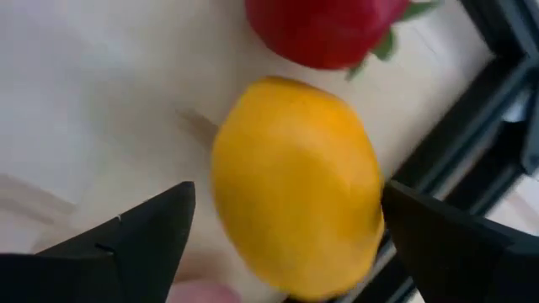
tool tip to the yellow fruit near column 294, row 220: 0.01 m
